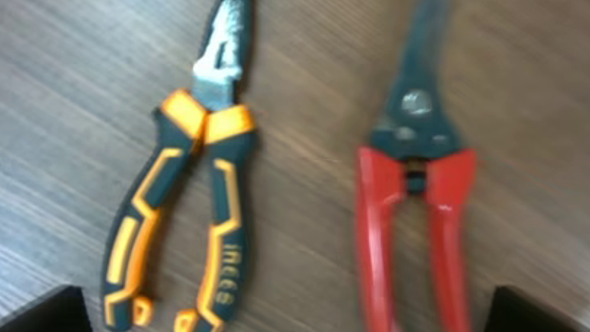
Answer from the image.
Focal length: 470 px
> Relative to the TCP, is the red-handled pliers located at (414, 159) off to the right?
Yes
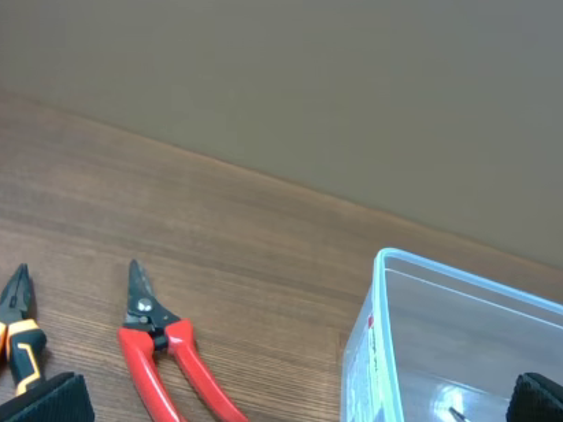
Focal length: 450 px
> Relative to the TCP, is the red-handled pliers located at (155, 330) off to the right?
No
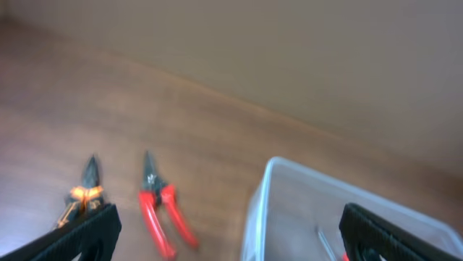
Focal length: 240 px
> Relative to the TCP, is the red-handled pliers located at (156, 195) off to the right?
No
